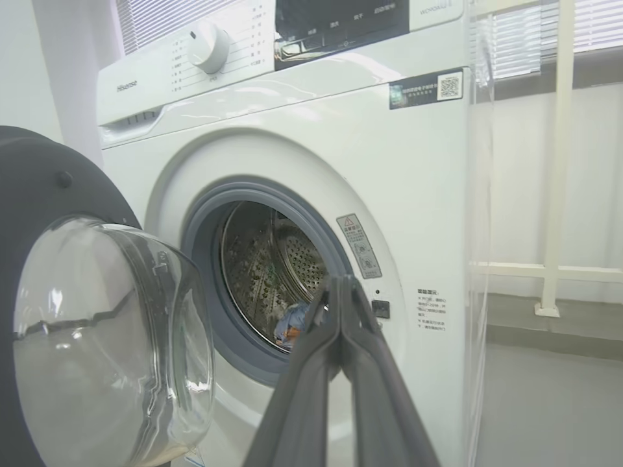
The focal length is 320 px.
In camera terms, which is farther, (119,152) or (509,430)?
(509,430)

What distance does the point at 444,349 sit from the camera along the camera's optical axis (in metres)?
0.321

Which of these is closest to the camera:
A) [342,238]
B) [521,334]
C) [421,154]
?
[421,154]

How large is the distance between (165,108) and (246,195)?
0.180m

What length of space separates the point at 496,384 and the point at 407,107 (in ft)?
2.858

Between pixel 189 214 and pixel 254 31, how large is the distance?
27.1 centimetres

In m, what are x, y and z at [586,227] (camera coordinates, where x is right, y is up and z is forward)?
(0.919, 0.023, 1.000)

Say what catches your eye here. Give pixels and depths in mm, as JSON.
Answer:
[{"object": "white washing machine", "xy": [318, 149], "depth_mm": 353}, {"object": "white railing", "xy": [558, 163], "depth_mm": 971}]

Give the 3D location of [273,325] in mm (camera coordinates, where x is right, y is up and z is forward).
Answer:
(-81, -191, 649)

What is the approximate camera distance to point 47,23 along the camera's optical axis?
1.587 meters

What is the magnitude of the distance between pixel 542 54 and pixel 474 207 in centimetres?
103.6

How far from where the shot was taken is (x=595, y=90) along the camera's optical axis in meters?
0.934

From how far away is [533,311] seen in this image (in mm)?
1057

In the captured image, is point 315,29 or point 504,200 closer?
point 315,29

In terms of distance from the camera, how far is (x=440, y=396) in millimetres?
333

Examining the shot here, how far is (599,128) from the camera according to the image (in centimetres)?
94.4

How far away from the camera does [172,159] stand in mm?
490

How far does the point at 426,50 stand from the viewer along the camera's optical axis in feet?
0.934
